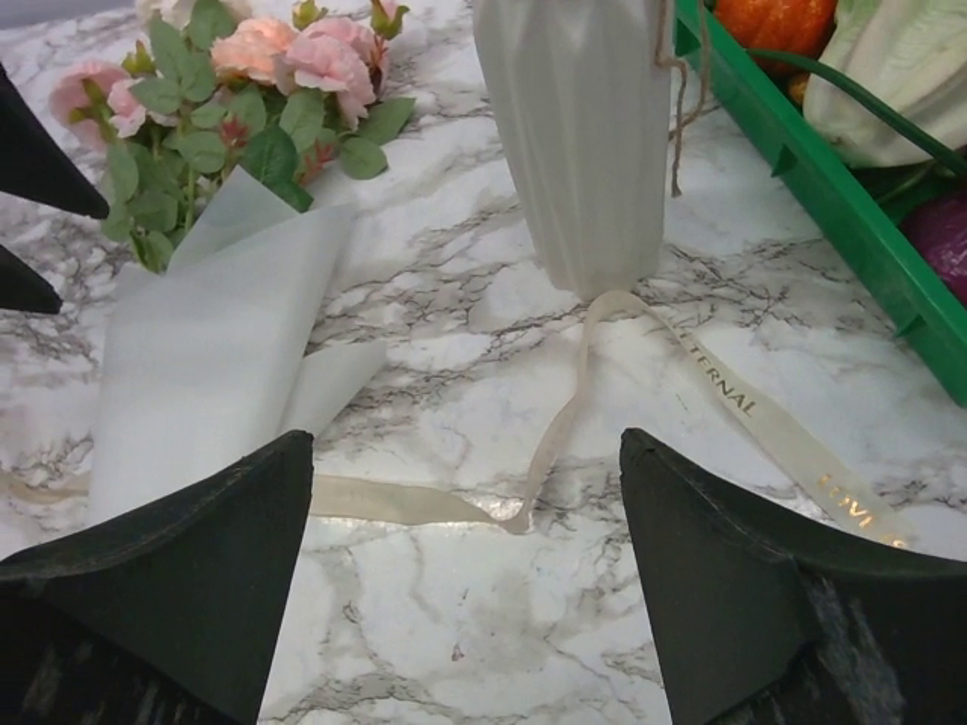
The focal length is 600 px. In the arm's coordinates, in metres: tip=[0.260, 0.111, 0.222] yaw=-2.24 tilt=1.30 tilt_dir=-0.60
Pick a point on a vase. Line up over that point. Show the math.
Vase: pixel (579, 89)
Going straight down, the gripper lands at: (568, 544)
Offset right in the picture: about 0.037 m
Offset up in the picture: about 0.145 m
Picture right, in the arm's axes = (cos(yaw), sin(yaw)) = (cos(-2.24), sin(-2.24)) = (-0.620, -0.784)
Picture up, in the arm's axes = (-sin(yaw), cos(yaw)) = (0.784, -0.620)
Move = offset right * picture right + offset up * picture up = 0.037 * (-0.620, -0.784) + 0.145 * (0.784, -0.620) = (0.091, -0.119) m
New position = tip + move = (0.260, 0.111) + (0.091, -0.119) = (0.351, -0.008) m
Distance to move = sqrt(0.091^2 + (-0.119)^2) = 0.150 m
Lined up before the move (within 0.02 m)? 0.150 >= 0.02, so no
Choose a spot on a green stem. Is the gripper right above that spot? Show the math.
Green stem: pixel (908, 129)
Going straight down, the gripper lands at: (568, 544)
Offset right in the picture: about 0.191 m
Offset up in the picture: about 0.181 m
Picture right, in the arm's axes = (cos(yaw), sin(yaw)) = (cos(-2.24), sin(-2.24)) = (-0.620, -0.784)
Picture up, in the arm's axes = (-sin(yaw), cos(yaw)) = (0.784, -0.620)
Move = offset right * picture right + offset up * picture up = 0.191 * (-0.620, -0.784) + 0.181 * (0.784, -0.620) = (0.023, -0.262) m
New position = tip + move = (0.260, 0.111) + (0.023, -0.262) = (0.283, -0.151) m
Distance to move = sqrt(0.023^2 + (-0.262)^2) = 0.263 m
Lined up (within 0.02 m)? 0.263 >= 0.02, so no
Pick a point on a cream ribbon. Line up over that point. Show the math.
Cream ribbon: pixel (807, 461)
Going straight down, the gripper lands at: (568, 544)
Offset right in the picture: about 0.133 m
Offset up in the picture: about 0.039 m
Picture right, in the arm's axes = (cos(yaw), sin(yaw)) = (cos(-2.24), sin(-2.24)) = (-0.620, -0.784)
Picture up, in the arm's axes = (-sin(yaw), cos(yaw)) = (0.784, -0.620)
Move = offset right * picture right + offset up * picture up = 0.133 * (-0.620, -0.784) + 0.039 * (0.784, -0.620) = (-0.052, -0.128) m
New position = tip + move = (0.260, 0.111) + (-0.052, -0.128) = (0.208, -0.017) m
Distance to move = sqrt((-0.052)^2 + (-0.128)^2) = 0.138 m
Lined up before the move (within 0.02 m)? 0.138 >= 0.02, so no
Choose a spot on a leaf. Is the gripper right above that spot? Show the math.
Leaf: pixel (387, 120)
Going straight down, the gripper lands at: (568, 544)
Offset right in the picture: about -0.121 m
Offset up in the picture: about 0.332 m
Picture right, in the arm's axes = (cos(yaw), sin(yaw)) = (cos(-2.24), sin(-2.24)) = (-0.620, -0.784)
Picture up, in the arm's axes = (-sin(yaw), cos(yaw)) = (0.784, -0.620)
Move = offset right * picture right + offset up * picture up = -0.121 * (-0.620, -0.784) + 0.332 * (0.784, -0.620) = (0.335, -0.111) m
New position = tip + move = (0.260, 0.111) + (0.335, -0.111) = (0.595, 0.000) m
Distance to move = sqrt(0.335^2 + (-0.111)^2) = 0.353 m
Lined up (within 0.02 m)? 0.353 >= 0.02, so no
